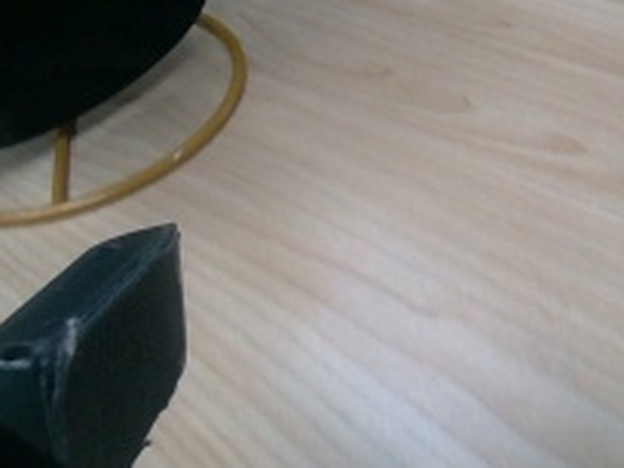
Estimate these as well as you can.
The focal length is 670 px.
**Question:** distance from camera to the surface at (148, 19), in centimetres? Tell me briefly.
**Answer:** The camera is separated from the surface at (148, 19) by 28.8 centimetres.

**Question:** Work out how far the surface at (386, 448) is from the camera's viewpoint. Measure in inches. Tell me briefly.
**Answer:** The range from the camera to the surface at (386, 448) is 7.0 inches.

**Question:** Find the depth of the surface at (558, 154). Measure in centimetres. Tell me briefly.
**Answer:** Along the camera's viewing axis, the surface at (558, 154) is 24.4 centimetres out.

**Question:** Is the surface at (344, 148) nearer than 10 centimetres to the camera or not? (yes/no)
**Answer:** No

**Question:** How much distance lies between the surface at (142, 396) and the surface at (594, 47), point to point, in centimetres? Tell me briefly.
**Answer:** The estimated distance from the surface at (594, 47) to the surface at (142, 396) is 27.2 centimetres.

